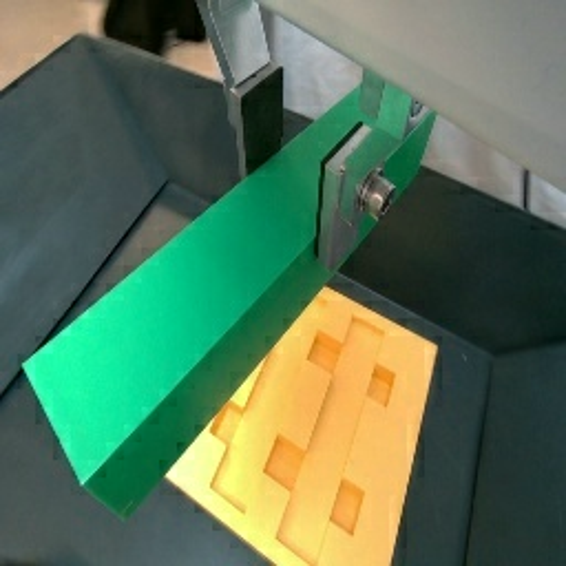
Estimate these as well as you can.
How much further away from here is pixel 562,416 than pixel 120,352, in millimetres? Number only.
244
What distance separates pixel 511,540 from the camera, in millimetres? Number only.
324
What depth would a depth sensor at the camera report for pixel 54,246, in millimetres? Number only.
477
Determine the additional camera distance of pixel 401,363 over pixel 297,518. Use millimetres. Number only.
58
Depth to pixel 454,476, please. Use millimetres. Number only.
384
